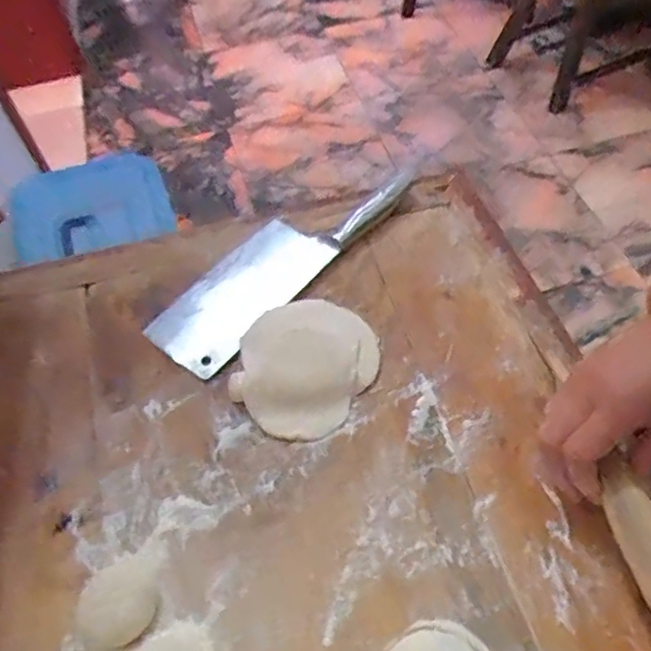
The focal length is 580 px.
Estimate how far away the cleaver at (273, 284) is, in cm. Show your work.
Edges: (187, 370), (404, 170)
Actual span ~ 29.0 cm
Span in pixels = sqrt((404 - 187)**2 + (370 - 170)**2) = 295 px
Distance from the camera = focal length * actual span / span in pixels = 580 * 29.0 / 295 = 57.0 cm
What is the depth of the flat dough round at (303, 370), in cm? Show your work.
Edges: (230, 375), (378, 375)
Actual span ~ 12.7 cm
Span in pixels = 378 - 230 = 148 px
Distance from the camera = focal length * actual span / span in pixels = 580 * 12.7 / 148 = 49.8 cm
